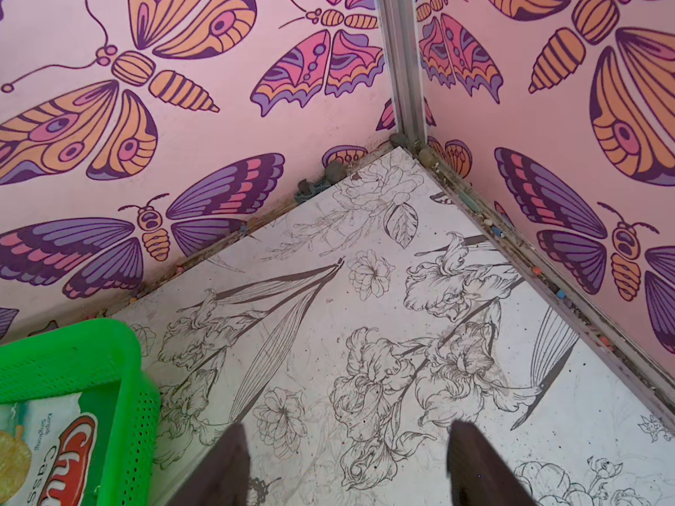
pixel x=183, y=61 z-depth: 40.8 cm.
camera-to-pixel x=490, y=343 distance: 38.2 cm.
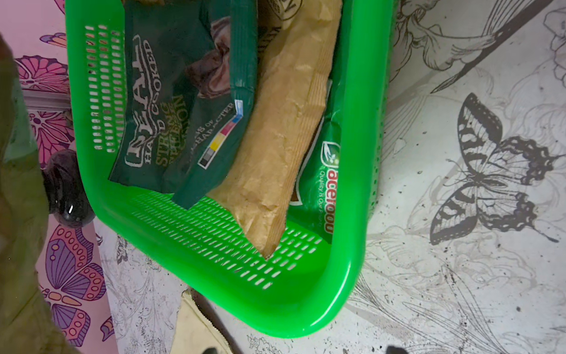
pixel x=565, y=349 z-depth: 15.1 cm.
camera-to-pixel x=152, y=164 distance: 32.2 cm.
